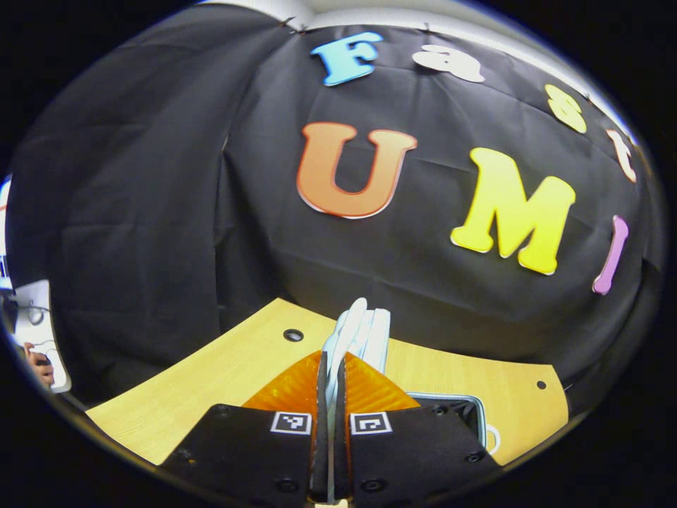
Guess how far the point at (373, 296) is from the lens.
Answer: approximately 23.1 in
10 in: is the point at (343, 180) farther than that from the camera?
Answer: yes
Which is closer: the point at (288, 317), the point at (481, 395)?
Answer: the point at (481, 395)
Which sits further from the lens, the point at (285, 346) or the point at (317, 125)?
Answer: the point at (317, 125)
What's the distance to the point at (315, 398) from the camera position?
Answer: approximately 3.1 in
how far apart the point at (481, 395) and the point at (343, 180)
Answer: approximately 28.2 in
